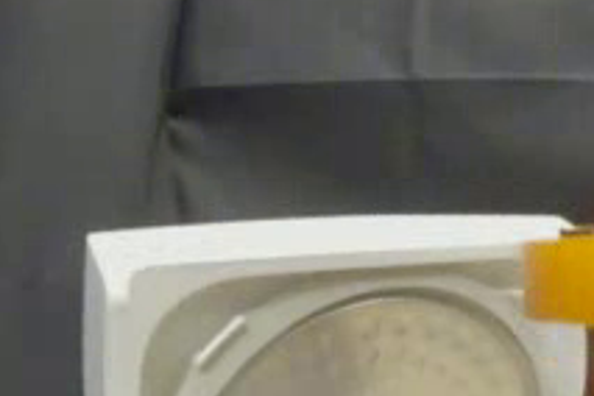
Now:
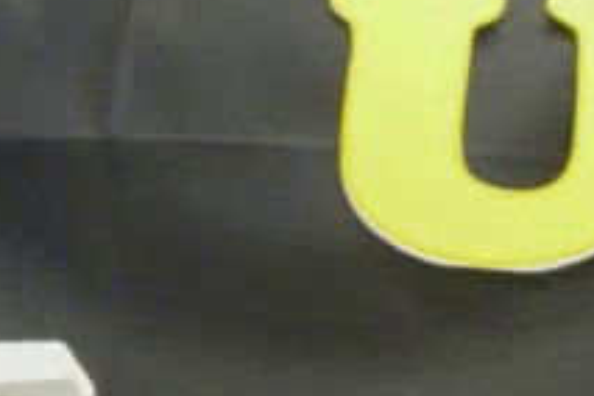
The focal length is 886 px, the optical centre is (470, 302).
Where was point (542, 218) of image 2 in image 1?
out of view
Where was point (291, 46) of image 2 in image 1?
out of view
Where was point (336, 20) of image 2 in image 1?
out of view
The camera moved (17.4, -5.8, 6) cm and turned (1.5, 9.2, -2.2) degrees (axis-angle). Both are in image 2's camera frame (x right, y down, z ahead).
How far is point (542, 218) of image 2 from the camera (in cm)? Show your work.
Match in image 1: out of view, so can't triangulate
Depth by eye ≈ 84.3 cm
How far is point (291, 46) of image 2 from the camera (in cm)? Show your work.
Match in image 1: out of view, so can't triangulate
Depth by eye ≈ 85.0 cm
